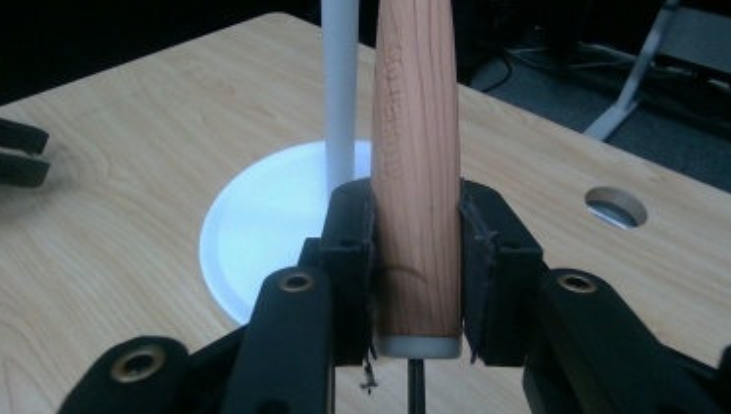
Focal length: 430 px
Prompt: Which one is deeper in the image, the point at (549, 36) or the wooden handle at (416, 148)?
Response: the point at (549, 36)

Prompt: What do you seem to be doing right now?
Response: I seem to be holding a wooden-handled item upright above the table, beside a white stand.

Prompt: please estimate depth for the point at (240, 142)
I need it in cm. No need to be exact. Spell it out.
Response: forty-two centimetres

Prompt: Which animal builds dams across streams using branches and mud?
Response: A beaver

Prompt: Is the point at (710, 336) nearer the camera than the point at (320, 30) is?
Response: yes

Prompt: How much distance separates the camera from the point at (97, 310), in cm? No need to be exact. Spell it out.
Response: twenty-eight centimetres

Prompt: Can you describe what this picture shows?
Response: Black gripper fingers hold a piece of wood with a pale end over a light wood-grain table, with a white pole on a round white base behind it and a dark floor in the background.

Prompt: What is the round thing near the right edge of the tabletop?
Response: It is a round hole cut through the tabletop.

